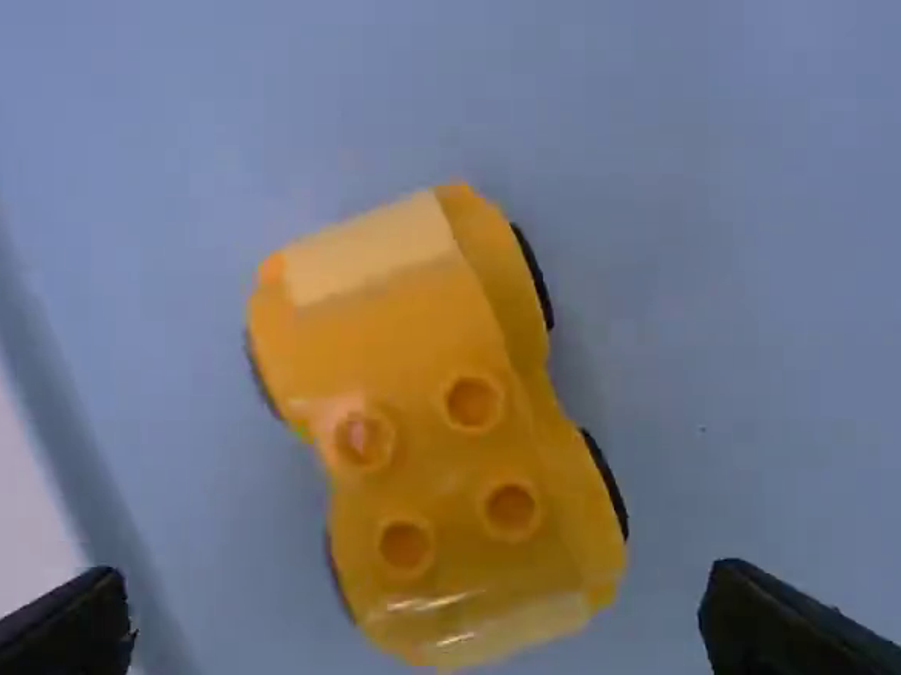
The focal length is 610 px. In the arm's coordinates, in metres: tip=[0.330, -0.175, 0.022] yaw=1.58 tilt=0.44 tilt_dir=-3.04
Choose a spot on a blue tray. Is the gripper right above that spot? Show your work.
Blue tray: pixel (752, 308)
Spot straight below the gripper: (420, 583)
Offset right in the image ≈ 0.078 m
Offset up in the image ≈ 0.050 m
Image right, in the arm's axes = (cos(yaw), sin(yaw)) = (cos(1.58), sin(1.58)) = (-0.009, 1.000)
Image up, in the arm's axes = (-sin(yaw), cos(yaw)) = (-1.000, -0.009)
Move = offset right × image right + offset up × image up = 0.078 × (-0.009, 1.000) + 0.050 × (-1.000, -0.009) = (-0.051, 0.078) m
Goal = tip + move = (0.330, -0.175) + (-0.051, 0.078) = (0.279, -0.097) m
Length of the move = √((-0.051)² + 0.078²) = 0.093 m
Lined up (within 0.02 m)? 0.093 ≥ 0.02, so no
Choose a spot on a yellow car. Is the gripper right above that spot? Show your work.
Yellow car: pixel (428, 433)
Spot straight below the gripper: (420, 583)
Offset right in the image ≈ 0.002 m
Offset up in the image ≈ 0.026 m
Image right, in the arm's axes = (cos(yaw), sin(yaw)) = (cos(1.58), sin(1.58)) = (-0.009, 1.000)
Image up, in the arm's axes = (-sin(yaw), cos(yaw)) = (-1.000, -0.009)
Move = offset right × image right + offset up × image up = 0.002 × (-0.009, 1.000) + 0.026 × (-1.000, -0.009) = (-0.026, 0.002) m
Goal = tip + move = (0.330, -0.175) + (-0.026, 0.002) = (0.304, -0.173) m
Length of the move = √((-0.026)² + 0.002²) = 0.026 m
Lined up (within 0.02 m)? 0.026 ≥ 0.02, so no
